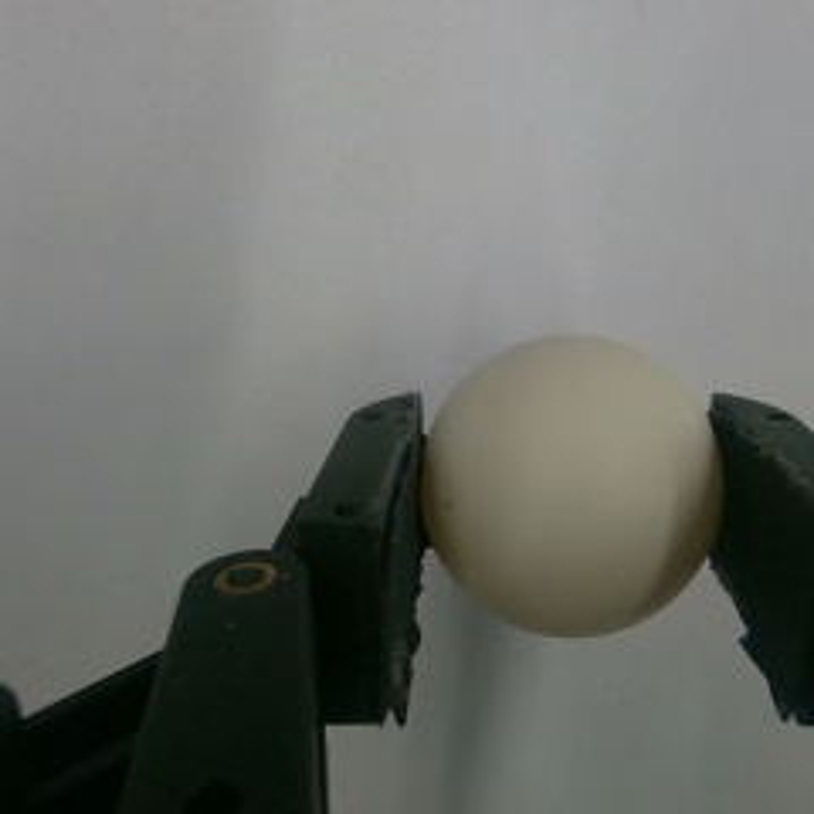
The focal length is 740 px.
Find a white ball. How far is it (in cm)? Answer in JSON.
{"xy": [574, 466], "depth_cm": 7.5}
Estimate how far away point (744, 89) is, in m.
0.156
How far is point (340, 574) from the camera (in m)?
0.071
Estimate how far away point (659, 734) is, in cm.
15.1
